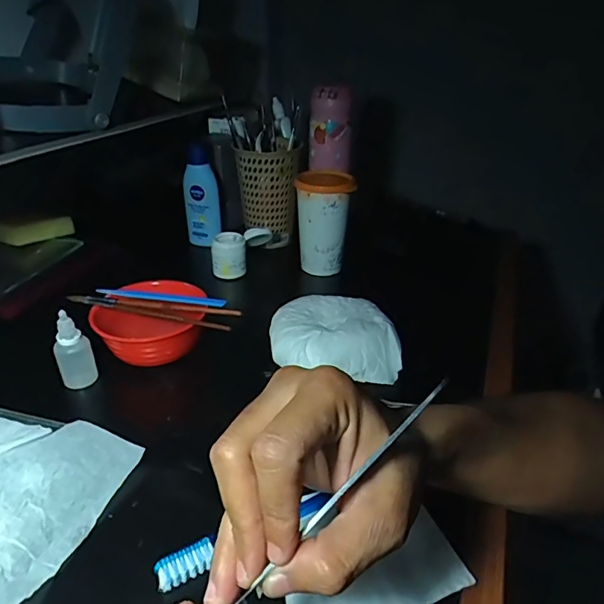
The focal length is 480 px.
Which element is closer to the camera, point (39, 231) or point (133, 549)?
point (133, 549)

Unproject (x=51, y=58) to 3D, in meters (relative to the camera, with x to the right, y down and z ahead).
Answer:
(-0.327, -0.317, 0.627)

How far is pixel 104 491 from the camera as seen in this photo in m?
0.345

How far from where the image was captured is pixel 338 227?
0.610m

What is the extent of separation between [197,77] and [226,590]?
2.308 feet

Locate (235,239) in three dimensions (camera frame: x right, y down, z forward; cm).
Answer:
(-8.5, -7.9, 61.3)

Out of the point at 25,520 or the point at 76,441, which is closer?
the point at 25,520

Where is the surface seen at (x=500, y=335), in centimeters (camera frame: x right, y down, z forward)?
(42.8, 7.1, 103.7)

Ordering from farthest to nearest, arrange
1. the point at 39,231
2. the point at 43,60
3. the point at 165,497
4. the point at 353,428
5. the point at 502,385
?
the point at 502,385 → the point at 39,231 → the point at 43,60 → the point at 165,497 → the point at 353,428

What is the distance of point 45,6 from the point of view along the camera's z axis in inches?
23.03

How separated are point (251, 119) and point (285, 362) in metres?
0.466

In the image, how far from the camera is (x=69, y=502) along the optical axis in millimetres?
333

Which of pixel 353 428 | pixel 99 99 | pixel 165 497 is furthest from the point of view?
pixel 99 99

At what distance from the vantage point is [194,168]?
0.661 m

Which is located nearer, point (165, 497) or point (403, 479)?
point (403, 479)

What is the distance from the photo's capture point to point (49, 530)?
0.317 meters

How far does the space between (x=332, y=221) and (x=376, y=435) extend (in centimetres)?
41.4

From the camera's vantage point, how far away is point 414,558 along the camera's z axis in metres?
0.304

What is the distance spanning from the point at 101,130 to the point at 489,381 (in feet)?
3.018

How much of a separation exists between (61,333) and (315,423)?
1.023 feet

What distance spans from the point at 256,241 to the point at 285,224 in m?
0.072

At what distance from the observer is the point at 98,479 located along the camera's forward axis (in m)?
0.350

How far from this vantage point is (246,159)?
646mm
